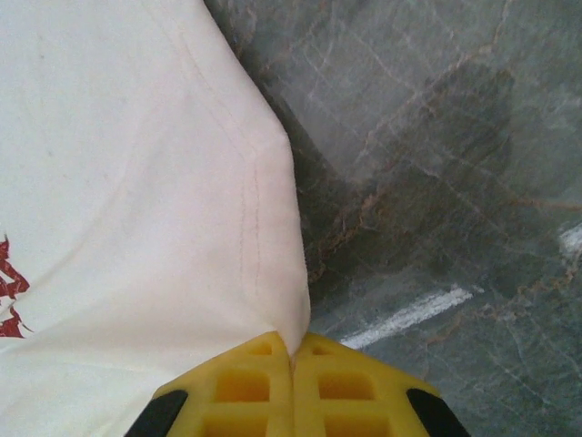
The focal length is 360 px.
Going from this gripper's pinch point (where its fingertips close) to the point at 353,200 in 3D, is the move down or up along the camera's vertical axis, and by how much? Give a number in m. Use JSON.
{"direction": "up", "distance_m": 0.040}

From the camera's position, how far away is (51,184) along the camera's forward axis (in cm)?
17.0

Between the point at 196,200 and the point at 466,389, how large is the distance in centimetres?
11.6

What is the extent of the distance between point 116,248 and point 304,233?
0.09m

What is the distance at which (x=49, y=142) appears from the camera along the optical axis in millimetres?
163

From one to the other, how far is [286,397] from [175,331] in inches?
4.07

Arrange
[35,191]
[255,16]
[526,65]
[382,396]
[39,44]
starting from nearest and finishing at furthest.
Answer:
[382,396] < [526,65] < [255,16] < [39,44] < [35,191]

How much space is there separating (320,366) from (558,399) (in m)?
0.09

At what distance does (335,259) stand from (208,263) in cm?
4.9

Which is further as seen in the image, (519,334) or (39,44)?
(39,44)

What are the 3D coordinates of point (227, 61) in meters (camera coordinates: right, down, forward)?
(-0.022, -0.051, 0.117)

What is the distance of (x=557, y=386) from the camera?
10.8cm

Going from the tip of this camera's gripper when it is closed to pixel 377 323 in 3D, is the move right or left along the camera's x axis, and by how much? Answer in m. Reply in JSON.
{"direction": "right", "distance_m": 0.029}

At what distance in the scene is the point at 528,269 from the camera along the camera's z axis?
10.2 centimetres

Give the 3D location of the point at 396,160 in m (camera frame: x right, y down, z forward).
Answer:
(0.031, -0.017, 0.108)

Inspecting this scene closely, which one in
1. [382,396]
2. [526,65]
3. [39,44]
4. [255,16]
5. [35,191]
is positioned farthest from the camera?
[35,191]

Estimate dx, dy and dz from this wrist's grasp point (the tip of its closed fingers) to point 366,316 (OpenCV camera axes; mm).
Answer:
(25, 0, 32)

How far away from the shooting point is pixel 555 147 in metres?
0.09

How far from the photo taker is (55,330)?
18.3 cm

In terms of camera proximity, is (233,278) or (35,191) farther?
(35,191)

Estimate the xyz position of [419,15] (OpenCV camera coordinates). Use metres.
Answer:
(0.034, -0.054, 0.096)

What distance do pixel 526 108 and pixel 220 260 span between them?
0.356ft

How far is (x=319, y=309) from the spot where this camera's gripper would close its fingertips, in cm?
4.0

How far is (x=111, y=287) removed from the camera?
0.16 metres

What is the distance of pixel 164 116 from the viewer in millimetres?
132

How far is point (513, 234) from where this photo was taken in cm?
10.1

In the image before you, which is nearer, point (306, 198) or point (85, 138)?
point (306, 198)
